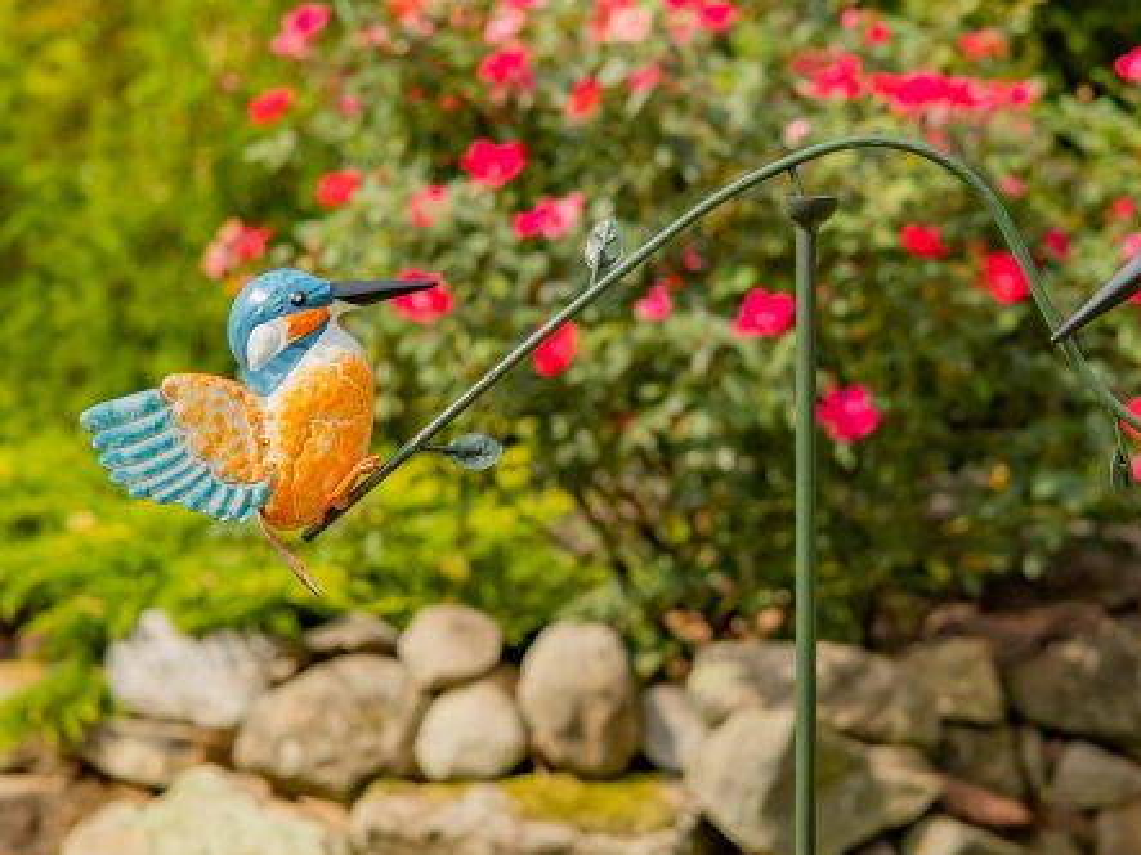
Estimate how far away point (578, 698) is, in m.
4.30
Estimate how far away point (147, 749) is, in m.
4.84
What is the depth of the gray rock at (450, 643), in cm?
452.7
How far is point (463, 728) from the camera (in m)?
4.36
